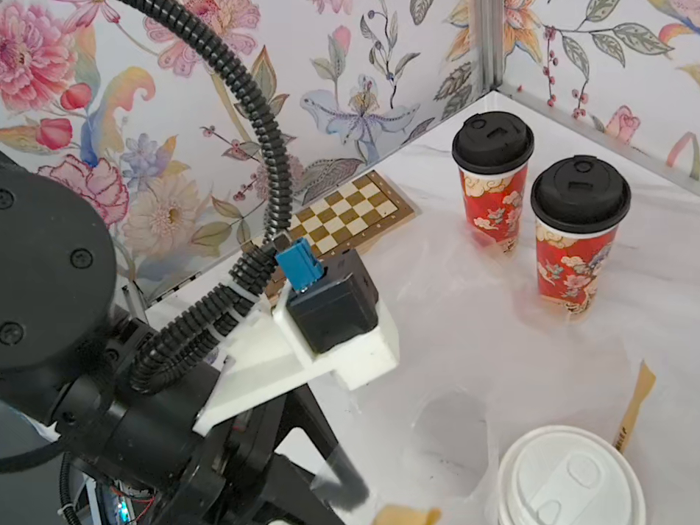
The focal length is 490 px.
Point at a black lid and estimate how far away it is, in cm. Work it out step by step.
Location: (491, 141)
Edge pixels: (453, 143), (534, 143)
Span in the image = 534 - 453 = 81 px
Actual span ≈ 8.7 cm
Distance from the camera = focal length · actual span / span in the image = 490 · 8.7 / 81 = 52.6 cm
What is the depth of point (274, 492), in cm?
20.3
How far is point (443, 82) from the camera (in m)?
0.927
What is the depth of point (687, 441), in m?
0.480
